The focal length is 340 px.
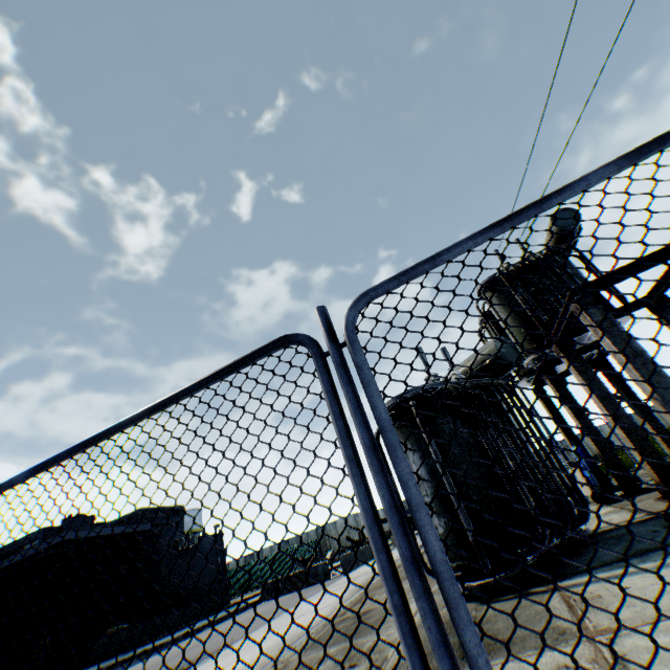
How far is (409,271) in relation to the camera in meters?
1.66

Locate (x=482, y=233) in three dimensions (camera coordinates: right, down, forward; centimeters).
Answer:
(69, -48, 158)

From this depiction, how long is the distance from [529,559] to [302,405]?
504 cm

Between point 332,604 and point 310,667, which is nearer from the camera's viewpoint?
point 310,667

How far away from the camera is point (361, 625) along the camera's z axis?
17.5 ft

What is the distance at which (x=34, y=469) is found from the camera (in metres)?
2.19

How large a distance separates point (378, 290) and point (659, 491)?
8282 millimetres

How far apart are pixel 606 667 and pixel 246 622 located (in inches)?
572

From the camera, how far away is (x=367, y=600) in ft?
23.4

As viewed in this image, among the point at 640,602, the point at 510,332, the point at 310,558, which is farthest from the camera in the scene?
the point at 310,558

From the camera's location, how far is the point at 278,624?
8.18m

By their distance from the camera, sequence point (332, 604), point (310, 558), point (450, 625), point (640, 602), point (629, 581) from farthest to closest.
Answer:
point (310, 558) → point (332, 604) → point (450, 625) → point (629, 581) → point (640, 602)

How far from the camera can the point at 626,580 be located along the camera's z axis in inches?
133

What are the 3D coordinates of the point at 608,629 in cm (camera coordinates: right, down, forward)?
(212, 228, 259)

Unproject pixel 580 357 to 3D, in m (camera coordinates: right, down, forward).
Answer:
(5.52, 0.51, 7.54)

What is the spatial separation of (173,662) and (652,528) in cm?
1256

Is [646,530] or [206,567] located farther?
[206,567]

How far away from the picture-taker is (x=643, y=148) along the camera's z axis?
1440mm

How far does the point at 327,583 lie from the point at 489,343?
48.7 feet

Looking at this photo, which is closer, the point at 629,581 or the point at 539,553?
the point at 629,581

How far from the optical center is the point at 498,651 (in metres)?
2.88

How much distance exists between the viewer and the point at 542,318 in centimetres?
916

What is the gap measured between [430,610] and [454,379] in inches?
248
